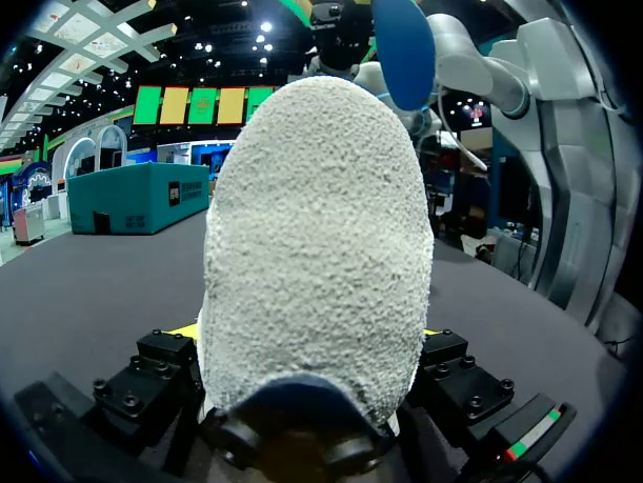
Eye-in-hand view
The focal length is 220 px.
Prompt: The spot at pixel 490,269 — depth? Roughly is fine.
Response: Around 12 inches.

Prompt: I need to know if the spot at pixel 414,84 is closer than 3 inches to the camera. Reply YES or NO.
Response: NO

Prompt: What is the depth value of the spot at pixel 396,82? Roughly is fine.
Response: Estimated at 8 inches.

Prompt: How far into the scene is the spot at pixel 281,283, counting from the camera? Roughly is fine.
Response: It's roughly 2 inches from the lens.

Prompt: What's the length of the vector from the spot at pixel 233,128 to the spot at pixel 396,82? Roughly is fine.
Response: 219 inches

Prompt: Tell me how far into the scene the spot at pixel 159,117 sits, measured from the camera. Roughly is fine.
Response: The camera is 141 inches from the spot at pixel 159,117.

Prompt: How far is the spot at pixel 233,128 from me, looking through this camera? Roughly is fine.
Response: It's 181 inches away.

